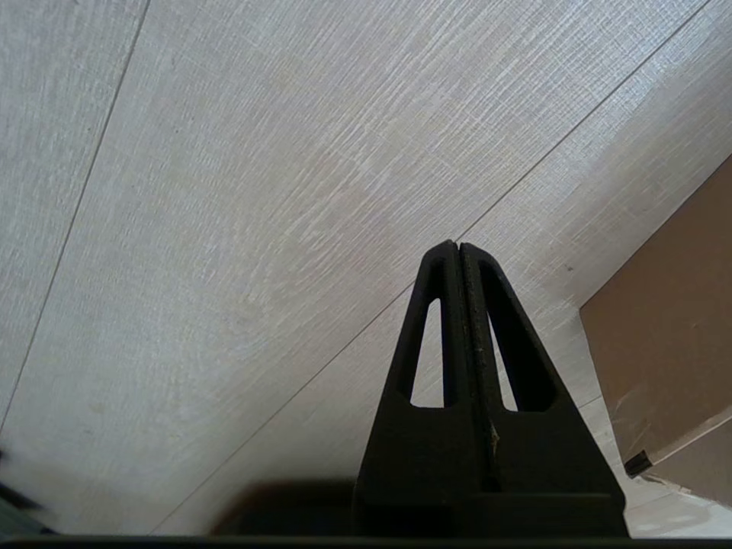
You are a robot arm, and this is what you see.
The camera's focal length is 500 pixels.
Of point [312, 291] and point [646, 273], the one with the larger depth is point [312, 291].
Of point [328, 481] and point [162, 140], the one with the larger depth is point [328, 481].
From the lens, point [239, 59] is about 258 mm away.
